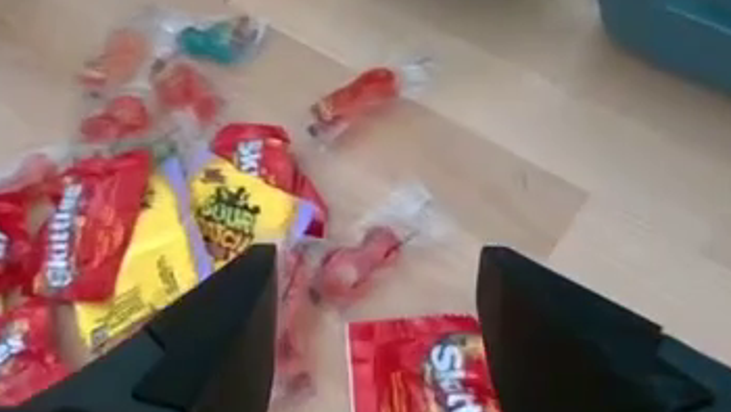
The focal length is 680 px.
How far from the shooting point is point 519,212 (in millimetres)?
329

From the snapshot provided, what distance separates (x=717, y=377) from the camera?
0.226 feet

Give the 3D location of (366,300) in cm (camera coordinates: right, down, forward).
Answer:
(0.0, 4.3, 32.2)

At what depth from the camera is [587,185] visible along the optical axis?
32.9 cm

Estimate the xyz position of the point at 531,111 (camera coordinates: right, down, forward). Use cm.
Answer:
(8.5, -4.9, 35.1)

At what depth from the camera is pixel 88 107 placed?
0.409 m

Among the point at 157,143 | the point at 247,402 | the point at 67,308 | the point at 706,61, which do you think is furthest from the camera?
the point at 157,143

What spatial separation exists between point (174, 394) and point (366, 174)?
295mm

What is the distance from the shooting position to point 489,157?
0.344 m

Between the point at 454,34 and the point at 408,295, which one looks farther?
the point at 454,34

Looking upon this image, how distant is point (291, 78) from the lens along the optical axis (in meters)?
0.391

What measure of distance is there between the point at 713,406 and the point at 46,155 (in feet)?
1.324

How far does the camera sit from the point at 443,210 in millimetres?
336

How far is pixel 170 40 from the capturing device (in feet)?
1.370

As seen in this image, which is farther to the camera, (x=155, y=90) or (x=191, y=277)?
(x=155, y=90)

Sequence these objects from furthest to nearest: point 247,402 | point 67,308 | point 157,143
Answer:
point 157,143 → point 67,308 → point 247,402

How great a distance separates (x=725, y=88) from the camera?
1.077 feet

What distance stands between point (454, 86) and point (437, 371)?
0.501 ft

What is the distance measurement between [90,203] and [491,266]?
0.994 feet

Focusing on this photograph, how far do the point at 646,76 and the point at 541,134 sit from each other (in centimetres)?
6.1

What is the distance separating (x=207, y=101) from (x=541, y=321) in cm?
33.1

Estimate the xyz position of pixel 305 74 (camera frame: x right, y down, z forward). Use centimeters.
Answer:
(-3.5, -7.7, 39.1)
